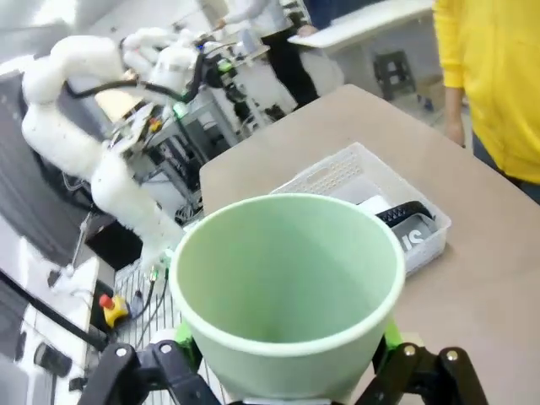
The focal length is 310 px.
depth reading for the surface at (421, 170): 55.7 centimetres.
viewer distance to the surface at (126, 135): 229.4 centimetres.
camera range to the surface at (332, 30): 163.5 centimetres.
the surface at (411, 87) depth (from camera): 225.3 centimetres.
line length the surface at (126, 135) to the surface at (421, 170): 235.4 centimetres.
